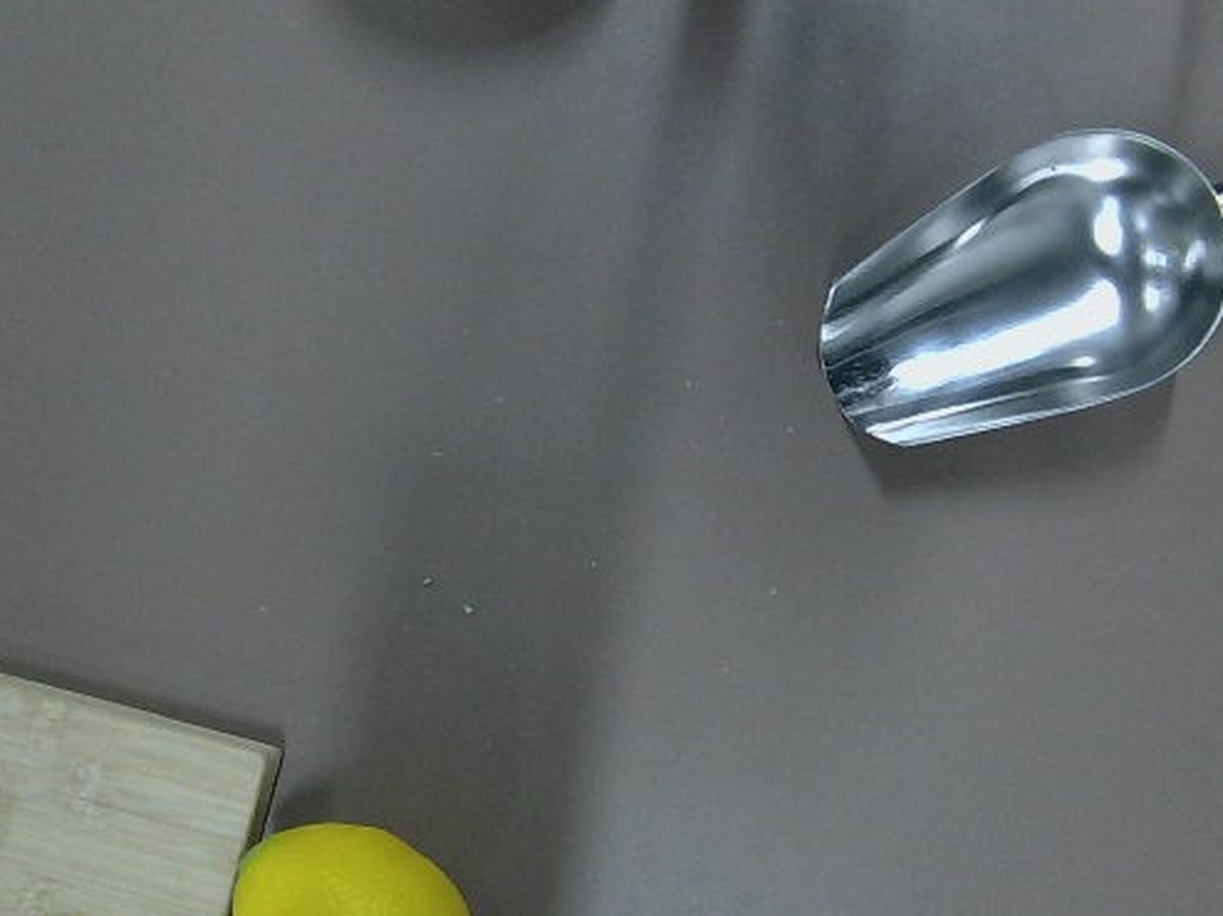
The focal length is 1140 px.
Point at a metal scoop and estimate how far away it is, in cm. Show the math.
Pixel: (1065, 280)
Opposite edges: (1115, 131), (1190, 354)
Span in pixels = sqrt((1190 - 1115)^2 + (354 - 131)^2) = 235 px
Physical span ≈ 8.5 cm
Distance from the camera = focal length * physical span / span in pixels = 1140 * 8.5 / 235 = 41.2 cm
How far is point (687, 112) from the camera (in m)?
0.458
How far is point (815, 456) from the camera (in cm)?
44.4
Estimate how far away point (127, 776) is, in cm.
42.3
